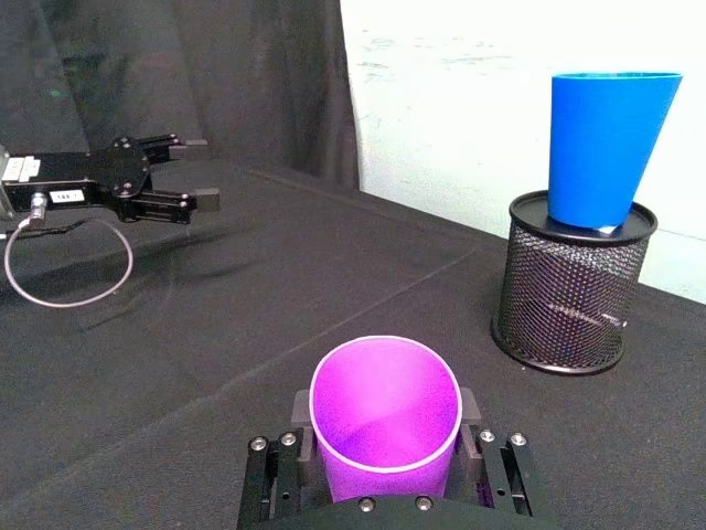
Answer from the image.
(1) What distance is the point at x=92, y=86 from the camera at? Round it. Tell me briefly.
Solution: Somewhere near 27 inches.
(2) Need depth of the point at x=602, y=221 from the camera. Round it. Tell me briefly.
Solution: 10 inches.
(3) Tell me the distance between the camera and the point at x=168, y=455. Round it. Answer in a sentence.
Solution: I'd say 9 inches.
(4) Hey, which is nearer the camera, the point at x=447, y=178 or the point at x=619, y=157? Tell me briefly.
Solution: The point at x=619, y=157, I think.
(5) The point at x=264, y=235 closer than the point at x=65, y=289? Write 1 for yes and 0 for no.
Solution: 0
